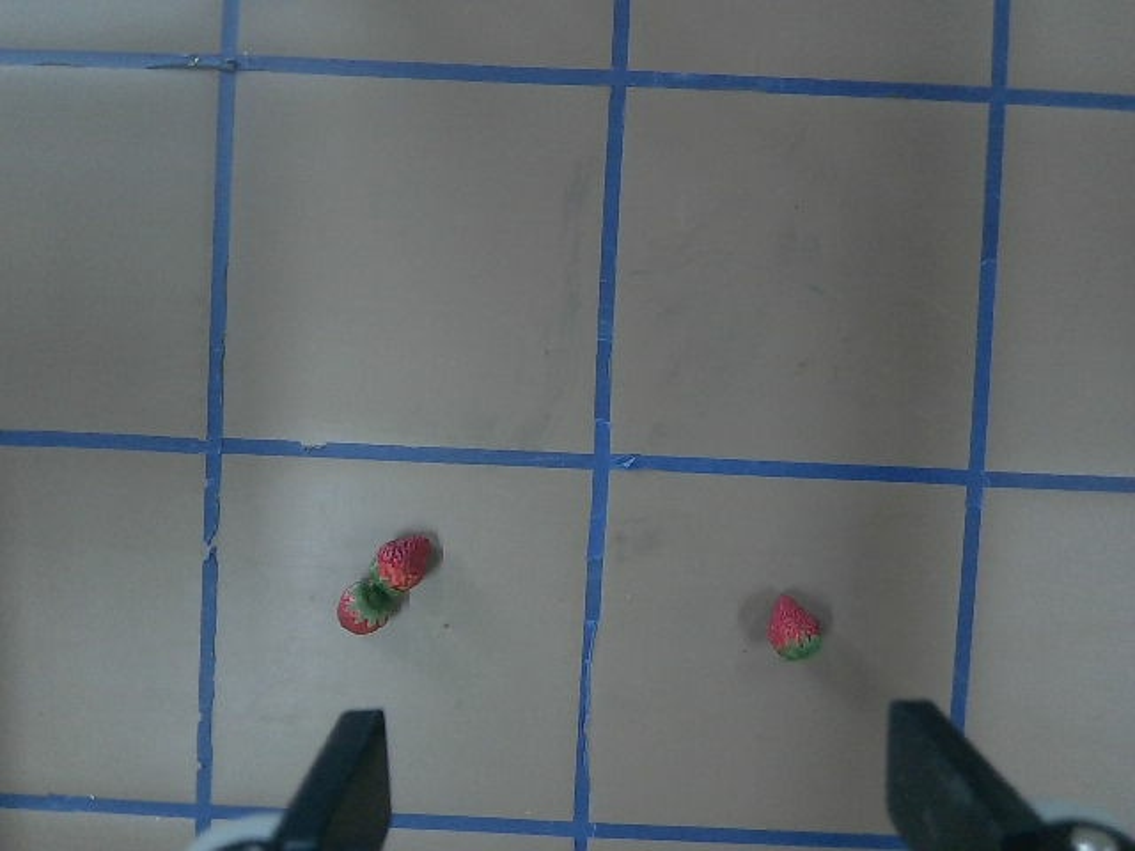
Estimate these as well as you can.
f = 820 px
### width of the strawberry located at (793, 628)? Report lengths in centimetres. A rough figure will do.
3 cm

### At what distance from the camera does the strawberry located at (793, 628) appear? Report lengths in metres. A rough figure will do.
I'd estimate 0.49 m.

